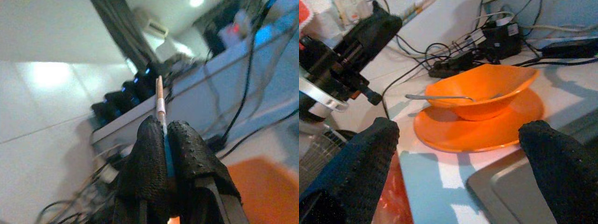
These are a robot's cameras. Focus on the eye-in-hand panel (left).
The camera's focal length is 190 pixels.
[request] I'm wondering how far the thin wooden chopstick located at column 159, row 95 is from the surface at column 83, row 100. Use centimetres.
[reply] 76.7
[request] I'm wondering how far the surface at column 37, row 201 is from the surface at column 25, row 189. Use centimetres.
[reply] 4.8
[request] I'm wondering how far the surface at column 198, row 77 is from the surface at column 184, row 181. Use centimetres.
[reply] 49.4
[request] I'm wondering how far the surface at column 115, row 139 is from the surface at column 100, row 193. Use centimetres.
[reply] 20.1
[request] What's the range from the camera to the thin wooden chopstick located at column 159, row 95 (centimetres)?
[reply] 14.5
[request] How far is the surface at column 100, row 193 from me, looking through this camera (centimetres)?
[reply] 66.2
